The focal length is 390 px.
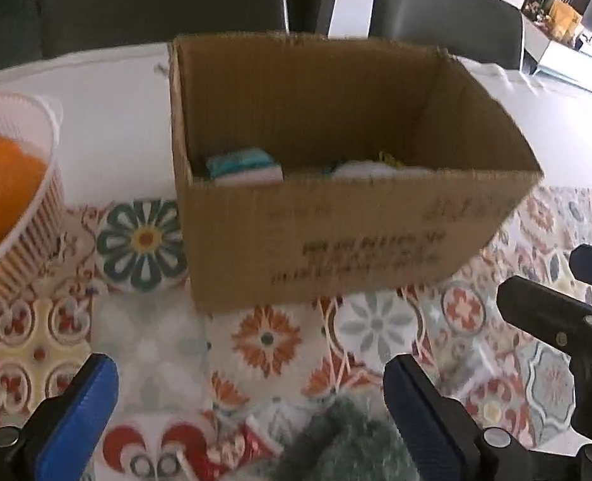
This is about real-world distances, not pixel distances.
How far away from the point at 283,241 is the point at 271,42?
0.493 feet

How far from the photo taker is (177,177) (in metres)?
0.18

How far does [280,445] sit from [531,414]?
0.24 meters

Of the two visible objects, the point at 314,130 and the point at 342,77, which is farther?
the point at 314,130

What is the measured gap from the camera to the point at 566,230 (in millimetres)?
425

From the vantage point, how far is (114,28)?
1.516 feet

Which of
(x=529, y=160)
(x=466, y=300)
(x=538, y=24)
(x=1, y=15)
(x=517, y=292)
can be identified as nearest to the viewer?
(x=517, y=292)

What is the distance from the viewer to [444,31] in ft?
2.01

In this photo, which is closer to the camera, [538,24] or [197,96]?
[197,96]

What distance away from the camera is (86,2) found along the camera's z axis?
16.67 inches

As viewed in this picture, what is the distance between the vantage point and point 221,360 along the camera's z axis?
0.28 m

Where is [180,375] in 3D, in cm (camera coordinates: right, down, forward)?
(-8.4, 10.1, 26.6)

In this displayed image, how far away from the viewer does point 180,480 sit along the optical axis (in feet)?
0.74

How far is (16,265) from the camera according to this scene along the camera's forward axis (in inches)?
9.60

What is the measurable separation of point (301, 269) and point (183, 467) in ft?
0.52

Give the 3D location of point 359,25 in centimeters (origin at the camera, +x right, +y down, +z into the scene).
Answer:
(27.4, -85.7, 137.3)

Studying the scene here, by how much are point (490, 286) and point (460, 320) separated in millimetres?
57

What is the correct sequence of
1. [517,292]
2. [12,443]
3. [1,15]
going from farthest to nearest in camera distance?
[1,15]
[517,292]
[12,443]

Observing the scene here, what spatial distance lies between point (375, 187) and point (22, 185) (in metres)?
0.24

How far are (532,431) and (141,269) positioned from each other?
0.39m

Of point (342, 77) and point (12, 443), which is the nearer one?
point (12, 443)

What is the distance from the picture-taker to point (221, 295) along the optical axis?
0.26 m

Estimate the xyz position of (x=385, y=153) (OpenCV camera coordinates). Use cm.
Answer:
(9.4, -9.0, 38.9)
